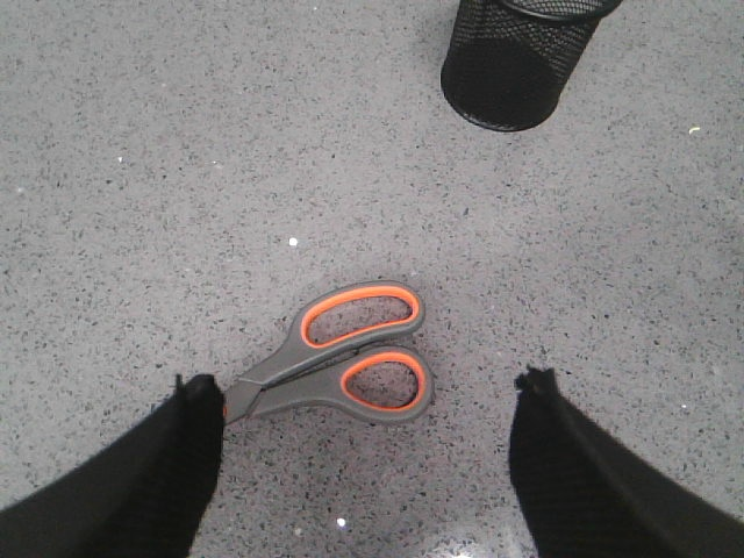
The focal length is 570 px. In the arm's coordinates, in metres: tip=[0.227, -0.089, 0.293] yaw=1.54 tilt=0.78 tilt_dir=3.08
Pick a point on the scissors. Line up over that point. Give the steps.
Scissors: at (287, 380)
Spot straight below the gripper: (346, 473)
Error right in the image ≈ -0.031 m
Error up in the image ≈ 0.043 m
Image right, in the arm's axes = (cos(yaw), sin(yaw)) = (cos(1.54), sin(1.54)) = (0.031, 1.000)
Image up, in the arm's axes = (-sin(yaw), cos(yaw)) = (-1.000, 0.031)
Move = error right × image right + error up × image up = -0.031 × (0.031, 1.000) + 0.043 × (-1.000, 0.031) = (-0.044, -0.030) m
New position = tip + move = (0.227, -0.089) + (-0.044, -0.030) = (0.183, -0.119) m
Length of the move = √((-0.044)² + (-0.030)²) = 0.053 m
Lined up before the move (within 0.02 m)? 0.053 ≥ 0.02, so no
